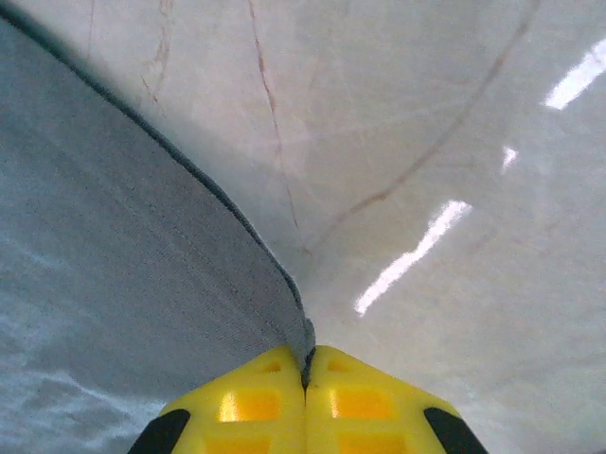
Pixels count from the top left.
Input: What's the depth of the point at (x=355, y=107) in this frame? Round it. Reply in plain English.
Output: The point at (x=355, y=107) sits about 0.08 metres away.
Input: Could you estimate how far the point at (x=389, y=410) is from the camera? Round it. Reply in plain English.
Output: Estimated at 0.06 metres.
Input: Calculate the distance from the point at (x=350, y=410) to the point at (x=47, y=357). Round it. Reply in plain English.
Output: Estimated: 0.16 metres.
Input: checking depth order, the point at (x=573, y=43) or the point at (x=47, y=357) nearer the camera? Reply in plain English.
Output: The nearer one is the point at (x=573, y=43).
Input: How far from the camera would you say the point at (x=350, y=410) is? Round it. Reply in plain English.
Output: The depth is 0.07 metres.
Input: Distance of the point at (x=457, y=286) from the lens? Round it. Reply in plain English.
Output: Roughly 0.10 metres.
Input: What's the 3D distance the point at (x=573, y=43) to the point at (x=183, y=18)? Round it. Reply in plain English.
Output: My estimate is 0.08 metres.
Input: How far away from the viewer does the point at (x=183, y=18) sit? Round it. Reply in plain English.
Output: It's roughly 0.08 metres from the lens.
